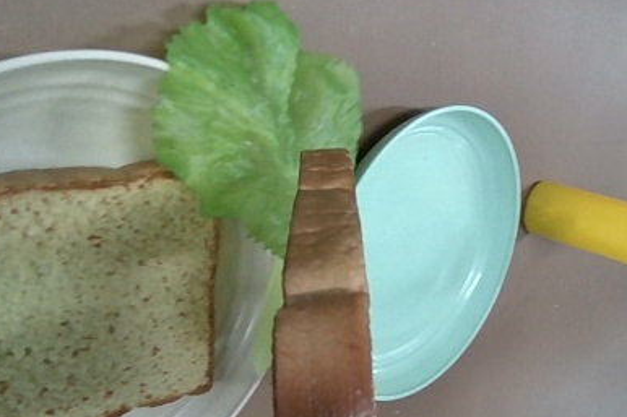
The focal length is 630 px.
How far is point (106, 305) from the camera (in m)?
0.260
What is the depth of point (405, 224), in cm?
41.8
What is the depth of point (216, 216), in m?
0.276
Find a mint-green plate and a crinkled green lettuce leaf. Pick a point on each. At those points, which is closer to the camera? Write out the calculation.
Mint-green plate: pixel (437, 187), depth ≈ 43.1 cm
Crinkled green lettuce leaf: pixel (249, 101), depth ≈ 25.8 cm
Compare the depths: 25.8 < 43.1
Answer: crinkled green lettuce leaf
